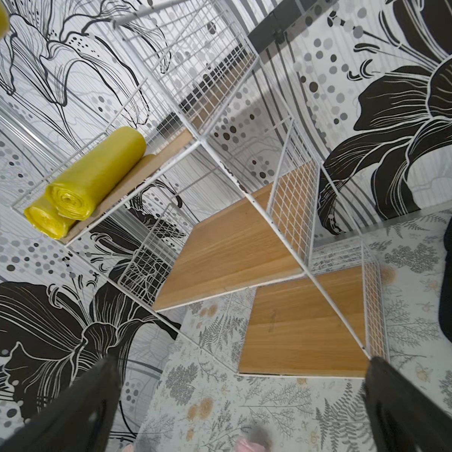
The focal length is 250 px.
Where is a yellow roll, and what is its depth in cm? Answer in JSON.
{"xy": [78, 190], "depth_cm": 26.5}
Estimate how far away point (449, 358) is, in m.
0.334
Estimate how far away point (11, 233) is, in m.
0.593
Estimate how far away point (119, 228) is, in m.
0.795
